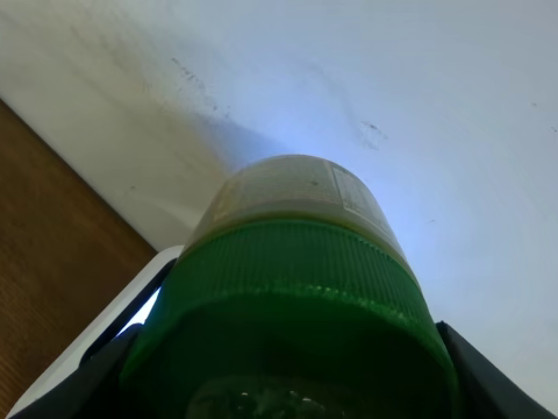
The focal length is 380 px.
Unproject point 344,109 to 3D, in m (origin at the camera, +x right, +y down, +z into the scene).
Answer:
(0.033, -0.050, 0.189)

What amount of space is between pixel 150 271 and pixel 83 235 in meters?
0.10

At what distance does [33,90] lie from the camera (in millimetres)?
283

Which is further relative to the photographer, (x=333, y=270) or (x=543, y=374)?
(x=543, y=374)

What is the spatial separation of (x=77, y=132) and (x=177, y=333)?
26.7 cm

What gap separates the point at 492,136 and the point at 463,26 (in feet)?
0.16

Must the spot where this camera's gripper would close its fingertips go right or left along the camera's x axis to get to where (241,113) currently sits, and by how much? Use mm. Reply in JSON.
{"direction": "left", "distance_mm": 22}

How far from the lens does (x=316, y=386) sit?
0.232 feet

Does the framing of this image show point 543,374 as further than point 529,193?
Yes

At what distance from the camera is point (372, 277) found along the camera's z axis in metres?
0.07

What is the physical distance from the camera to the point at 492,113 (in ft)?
0.53

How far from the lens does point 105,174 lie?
0.963 ft

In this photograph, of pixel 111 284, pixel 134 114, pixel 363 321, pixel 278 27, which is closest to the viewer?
pixel 363 321

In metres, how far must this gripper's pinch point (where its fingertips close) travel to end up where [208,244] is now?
0.04

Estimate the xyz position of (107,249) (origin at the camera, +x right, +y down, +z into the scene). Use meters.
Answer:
(-0.129, 0.030, 0.284)

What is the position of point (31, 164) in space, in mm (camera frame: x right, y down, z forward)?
(-188, -34, 286)

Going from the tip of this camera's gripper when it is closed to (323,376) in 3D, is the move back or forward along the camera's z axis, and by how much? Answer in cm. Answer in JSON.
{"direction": "back", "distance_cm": 2.5}

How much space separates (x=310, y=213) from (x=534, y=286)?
0.548ft

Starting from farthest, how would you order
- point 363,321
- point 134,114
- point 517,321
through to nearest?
point 134,114 → point 517,321 → point 363,321

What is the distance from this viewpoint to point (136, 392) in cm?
6.4

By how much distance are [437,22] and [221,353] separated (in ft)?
0.51

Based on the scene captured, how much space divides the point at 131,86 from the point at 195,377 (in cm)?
21.7

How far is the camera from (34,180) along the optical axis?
281 millimetres

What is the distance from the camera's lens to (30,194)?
0.899ft

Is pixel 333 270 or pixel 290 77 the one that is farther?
pixel 290 77

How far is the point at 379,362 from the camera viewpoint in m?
0.07

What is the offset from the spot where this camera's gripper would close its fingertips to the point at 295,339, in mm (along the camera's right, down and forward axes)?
(2, -11, -28)
